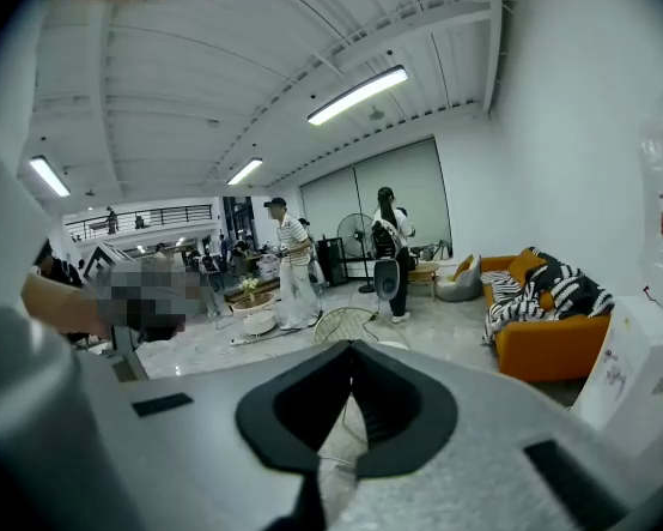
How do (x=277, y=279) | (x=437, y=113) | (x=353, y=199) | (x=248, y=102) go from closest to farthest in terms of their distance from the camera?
(x=248, y=102)
(x=437, y=113)
(x=353, y=199)
(x=277, y=279)

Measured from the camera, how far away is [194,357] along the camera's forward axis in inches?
79.65

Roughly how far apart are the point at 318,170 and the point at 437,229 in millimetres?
3034

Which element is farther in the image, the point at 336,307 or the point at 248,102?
the point at 336,307

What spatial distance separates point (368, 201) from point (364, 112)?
1.84m

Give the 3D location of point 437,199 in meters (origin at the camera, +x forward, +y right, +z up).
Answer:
(2.811, 1.908, 1.183)

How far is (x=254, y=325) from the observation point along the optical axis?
2.42 metres

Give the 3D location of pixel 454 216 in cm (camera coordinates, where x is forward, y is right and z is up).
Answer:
(253.9, 203.2, 80.1)

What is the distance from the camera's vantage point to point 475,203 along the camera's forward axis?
2231mm

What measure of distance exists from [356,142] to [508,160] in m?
2.83

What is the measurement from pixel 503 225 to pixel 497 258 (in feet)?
2.46

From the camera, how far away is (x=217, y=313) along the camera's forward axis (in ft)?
11.48

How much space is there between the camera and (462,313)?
1817 mm

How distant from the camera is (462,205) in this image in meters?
2.39

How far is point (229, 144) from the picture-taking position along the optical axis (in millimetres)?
2475

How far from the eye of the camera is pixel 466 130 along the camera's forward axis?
1.97 metres

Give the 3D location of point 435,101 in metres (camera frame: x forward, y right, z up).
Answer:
(1.841, 1.522, 2.480)

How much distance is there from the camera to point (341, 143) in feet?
10.60

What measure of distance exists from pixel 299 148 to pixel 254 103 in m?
1.56

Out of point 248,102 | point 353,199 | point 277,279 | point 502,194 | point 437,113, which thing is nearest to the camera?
point 248,102

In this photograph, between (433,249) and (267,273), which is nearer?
(433,249)

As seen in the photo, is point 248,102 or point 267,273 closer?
point 248,102

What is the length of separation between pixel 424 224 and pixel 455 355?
2.50 m
